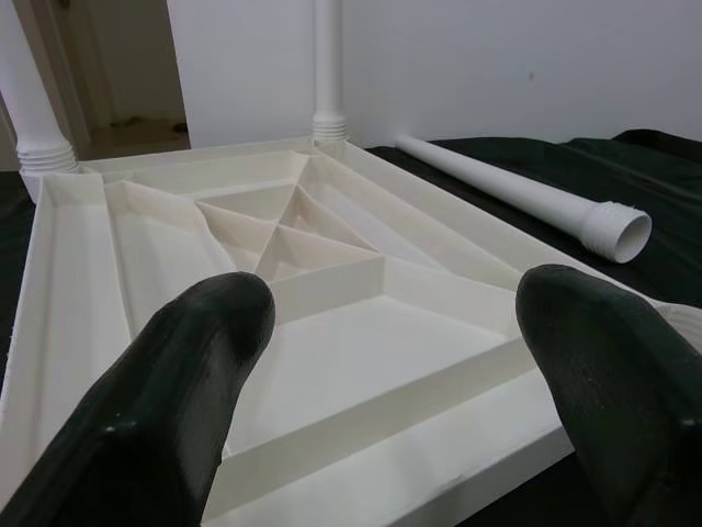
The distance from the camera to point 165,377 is 6.2 cm.
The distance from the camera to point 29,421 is 17.0 cm.
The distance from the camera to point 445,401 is 19.6 cm.
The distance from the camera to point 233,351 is 8.2 cm.
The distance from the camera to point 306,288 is 27.7 cm.
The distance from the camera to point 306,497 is 15.8 cm.
